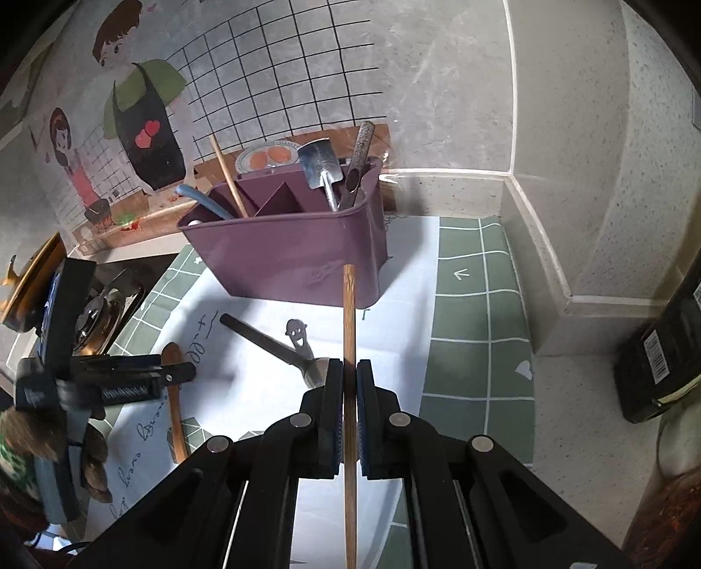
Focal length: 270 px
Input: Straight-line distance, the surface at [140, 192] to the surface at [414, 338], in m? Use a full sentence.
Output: As the crow flies, the surface at [140, 192] to the surface at [414, 338] is 0.578 m.
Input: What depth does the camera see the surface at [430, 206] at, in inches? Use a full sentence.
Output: From where the picture was taken, the surface at [430, 206] is about 12.3 in away.
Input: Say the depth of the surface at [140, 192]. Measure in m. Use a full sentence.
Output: From where the picture was taken, the surface at [140, 192] is about 0.404 m away.
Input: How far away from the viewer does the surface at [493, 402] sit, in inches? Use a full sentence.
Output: The depth of the surface at [493, 402] is 6.2 in.
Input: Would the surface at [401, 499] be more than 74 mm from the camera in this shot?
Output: yep
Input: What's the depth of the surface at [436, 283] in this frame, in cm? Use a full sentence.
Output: Along the camera's viewing axis, the surface at [436, 283] is 24.5 cm out.
